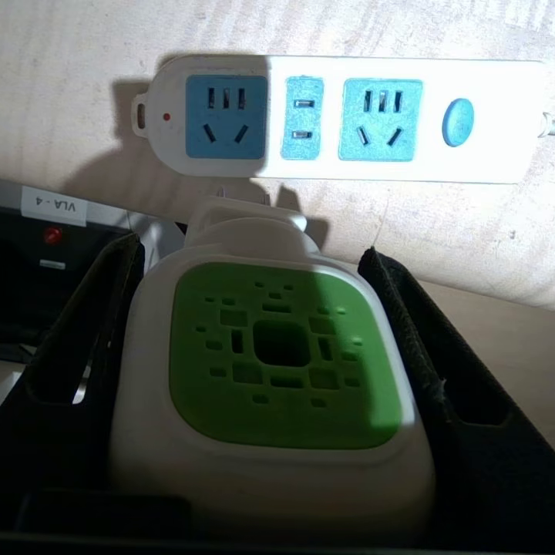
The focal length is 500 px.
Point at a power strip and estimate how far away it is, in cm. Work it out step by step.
Location: (341, 116)
Opposite edges: (416, 181), (419, 59)
Apparent size = sqrt((419 - 416)^2 + (181 - 59)^2) = 122 px
Real size ≈ 4.9 cm
Depth = focal length * real size / apparent size = 500 * 4.9 / 122 = 20.1 cm
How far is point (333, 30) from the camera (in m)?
0.220
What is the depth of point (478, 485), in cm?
7.3
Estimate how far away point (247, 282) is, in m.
0.098
